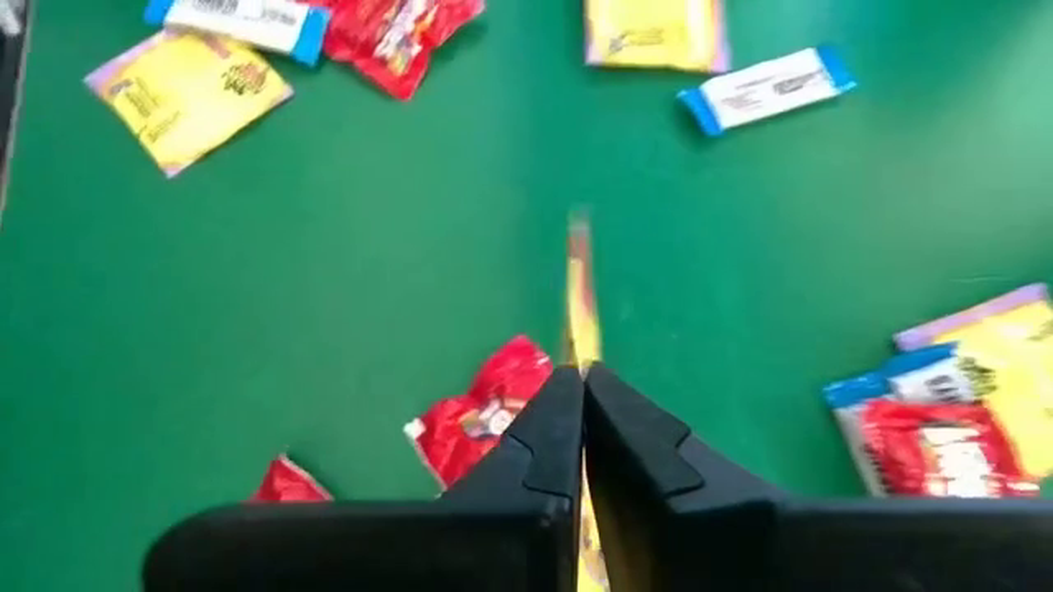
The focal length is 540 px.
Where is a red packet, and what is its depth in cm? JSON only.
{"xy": [454, 433], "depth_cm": 23.6}
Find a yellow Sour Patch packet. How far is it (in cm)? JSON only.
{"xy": [188, 87], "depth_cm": 28.6}
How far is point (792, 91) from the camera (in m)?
0.30
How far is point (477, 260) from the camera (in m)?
0.27
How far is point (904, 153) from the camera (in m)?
0.29
